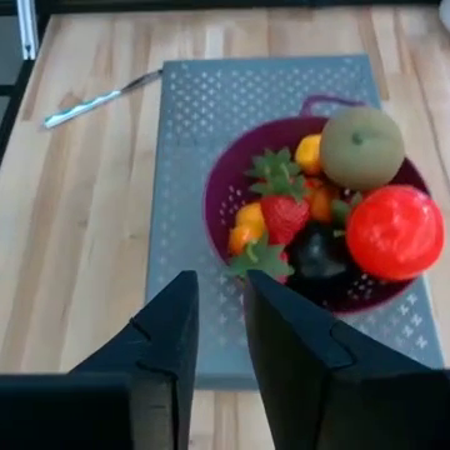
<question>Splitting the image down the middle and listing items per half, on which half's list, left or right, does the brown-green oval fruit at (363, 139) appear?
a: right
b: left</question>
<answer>a: right</answer>
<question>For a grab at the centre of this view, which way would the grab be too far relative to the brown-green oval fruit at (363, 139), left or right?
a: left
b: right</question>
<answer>a: left</answer>
